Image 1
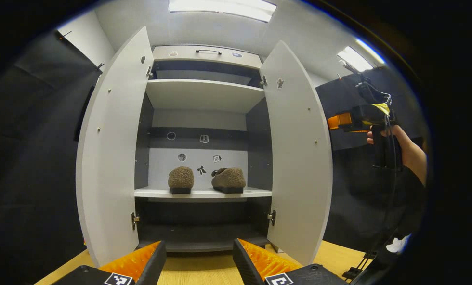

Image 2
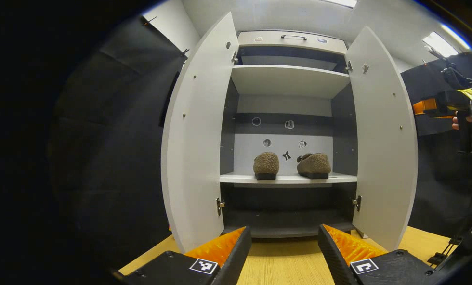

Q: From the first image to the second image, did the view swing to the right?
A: no
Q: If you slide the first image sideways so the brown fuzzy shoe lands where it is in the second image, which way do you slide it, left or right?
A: right
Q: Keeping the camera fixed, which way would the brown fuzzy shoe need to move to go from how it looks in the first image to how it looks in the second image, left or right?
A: right
